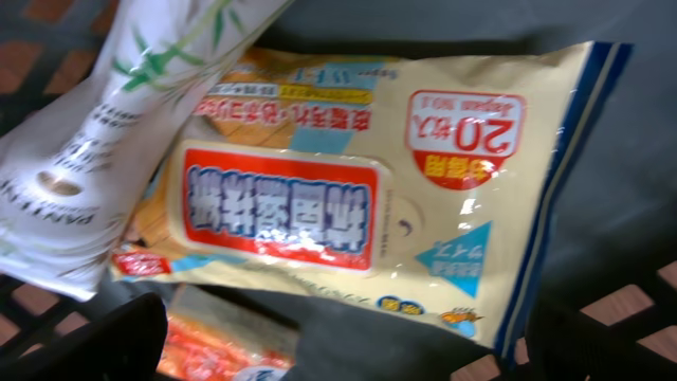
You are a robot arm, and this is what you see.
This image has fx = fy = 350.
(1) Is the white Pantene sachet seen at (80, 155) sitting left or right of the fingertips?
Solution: left
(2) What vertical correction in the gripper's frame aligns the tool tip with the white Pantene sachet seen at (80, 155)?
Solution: 3.7 cm up
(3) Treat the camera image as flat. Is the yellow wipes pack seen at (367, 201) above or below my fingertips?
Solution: above
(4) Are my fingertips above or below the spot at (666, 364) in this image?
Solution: above
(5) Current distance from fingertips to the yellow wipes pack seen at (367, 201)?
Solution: approximately 4.5 cm
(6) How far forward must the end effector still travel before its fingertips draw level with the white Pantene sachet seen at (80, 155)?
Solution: approximately 2.6 cm
